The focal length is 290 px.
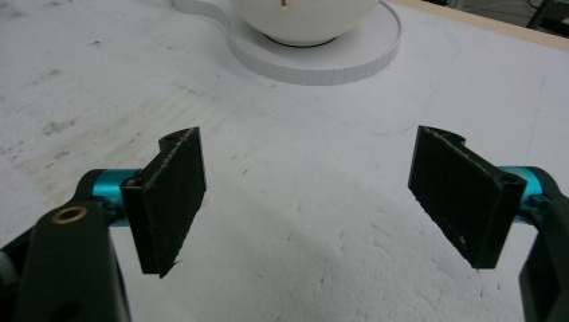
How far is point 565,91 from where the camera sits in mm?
235

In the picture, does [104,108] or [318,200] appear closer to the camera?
[318,200]

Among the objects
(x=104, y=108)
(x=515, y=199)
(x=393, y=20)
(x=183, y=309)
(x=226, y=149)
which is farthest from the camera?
(x=393, y=20)

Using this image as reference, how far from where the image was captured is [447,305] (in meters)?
0.138

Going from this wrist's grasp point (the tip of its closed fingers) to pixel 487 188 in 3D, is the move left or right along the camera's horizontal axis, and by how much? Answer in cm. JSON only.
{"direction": "right", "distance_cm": 4.4}

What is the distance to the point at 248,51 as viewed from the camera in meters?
0.248

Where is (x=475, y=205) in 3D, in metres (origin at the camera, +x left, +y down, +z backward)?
(-0.053, 0.013, -0.080)

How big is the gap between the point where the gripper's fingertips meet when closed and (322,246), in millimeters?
60

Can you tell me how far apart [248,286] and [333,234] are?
5.2 centimetres

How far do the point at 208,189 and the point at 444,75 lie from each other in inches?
8.54

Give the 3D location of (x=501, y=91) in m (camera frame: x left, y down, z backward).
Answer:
(-0.177, -0.056, -0.235)

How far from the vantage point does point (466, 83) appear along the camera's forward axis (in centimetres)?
24.2

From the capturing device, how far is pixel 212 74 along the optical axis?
0.820 feet

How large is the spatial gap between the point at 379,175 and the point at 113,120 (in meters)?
0.194

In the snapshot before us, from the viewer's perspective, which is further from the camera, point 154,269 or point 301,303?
point 301,303

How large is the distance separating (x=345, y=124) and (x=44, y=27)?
1.083ft

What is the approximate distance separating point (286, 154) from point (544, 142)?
0.180 metres

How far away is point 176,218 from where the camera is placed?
3.44 inches

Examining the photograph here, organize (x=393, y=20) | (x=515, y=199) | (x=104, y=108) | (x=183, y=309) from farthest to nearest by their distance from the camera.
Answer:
1. (x=393, y=20)
2. (x=104, y=108)
3. (x=183, y=309)
4. (x=515, y=199)

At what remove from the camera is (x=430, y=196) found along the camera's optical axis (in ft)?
0.330

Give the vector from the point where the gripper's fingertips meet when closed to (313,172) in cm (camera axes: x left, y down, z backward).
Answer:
(-1.0, 0.1, -7.4)

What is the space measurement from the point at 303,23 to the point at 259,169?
0.374 ft

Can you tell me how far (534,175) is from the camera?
3.17 inches

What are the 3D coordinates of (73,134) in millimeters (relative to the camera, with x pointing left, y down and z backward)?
(151, -18, -207)

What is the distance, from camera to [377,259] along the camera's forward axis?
152 mm

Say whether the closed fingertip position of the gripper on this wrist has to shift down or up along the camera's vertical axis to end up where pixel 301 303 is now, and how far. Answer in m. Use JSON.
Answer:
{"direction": "down", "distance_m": 0.062}
